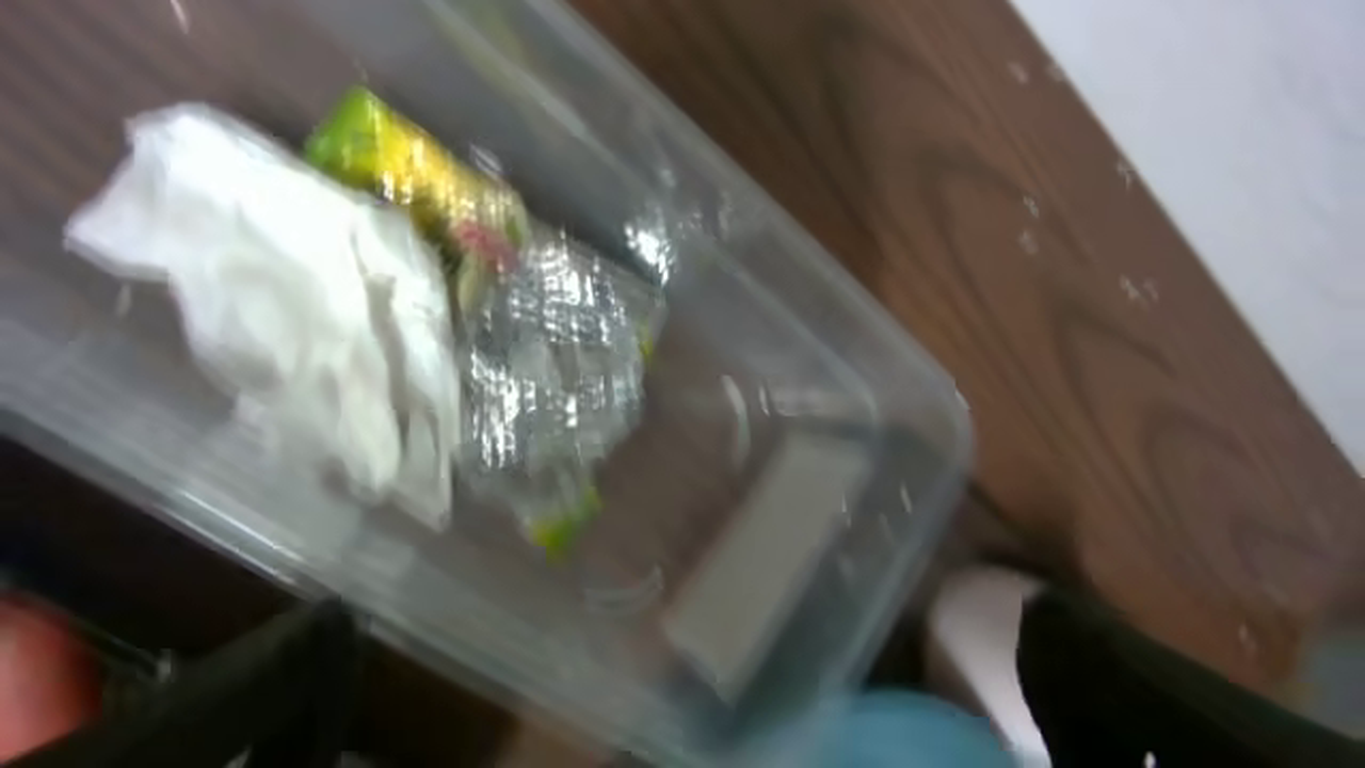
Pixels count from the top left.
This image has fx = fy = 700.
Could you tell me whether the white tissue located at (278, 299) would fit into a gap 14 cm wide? Yes.
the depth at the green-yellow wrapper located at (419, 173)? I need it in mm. Around 210 mm.
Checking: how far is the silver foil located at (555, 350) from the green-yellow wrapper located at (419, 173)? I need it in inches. Straight line: 2.7 in.
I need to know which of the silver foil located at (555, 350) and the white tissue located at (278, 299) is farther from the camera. The silver foil is deeper.
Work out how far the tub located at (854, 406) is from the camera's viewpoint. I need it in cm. Depth: 21.8 cm.
